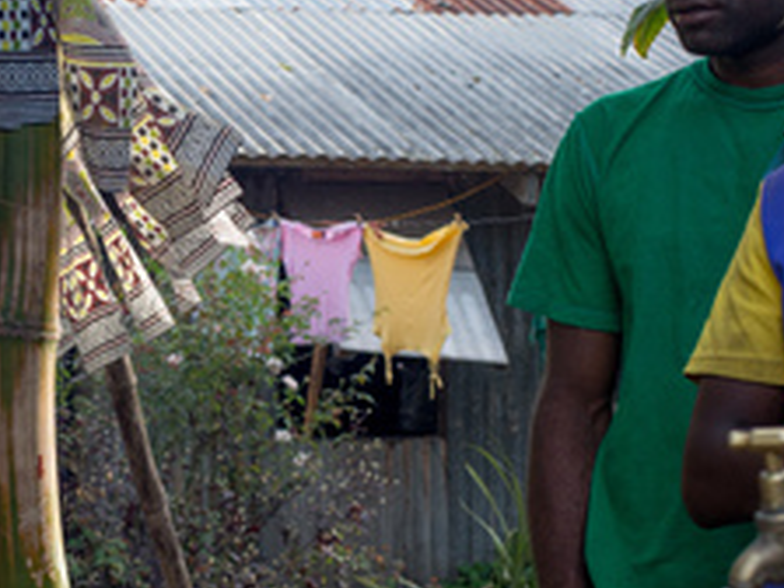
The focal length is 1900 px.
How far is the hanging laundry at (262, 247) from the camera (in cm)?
1090.6
